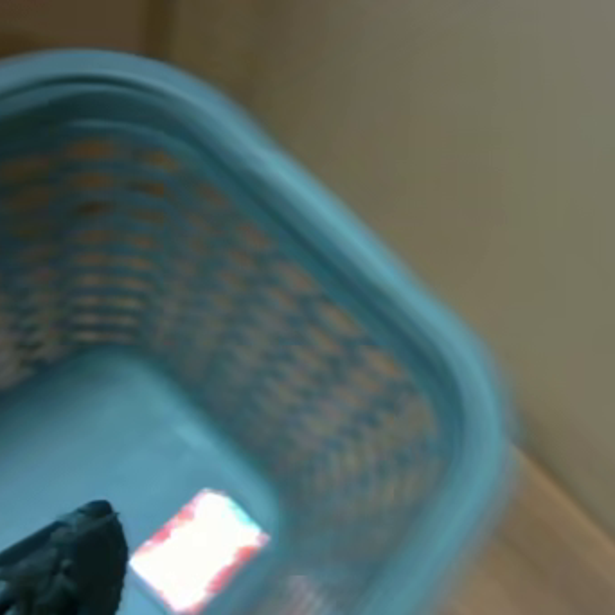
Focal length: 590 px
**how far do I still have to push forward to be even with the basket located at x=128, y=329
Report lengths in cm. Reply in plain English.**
The along-axis distance from the fingertips to the basket located at x=128, y=329 works out to 32.8 centimetres.

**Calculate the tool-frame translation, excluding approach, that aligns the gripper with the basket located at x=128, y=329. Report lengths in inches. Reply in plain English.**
Aligning the claw with the basket located at x=128, y=329 in the gripper's frame takes 8.1 inches left and 5.0 inches down.

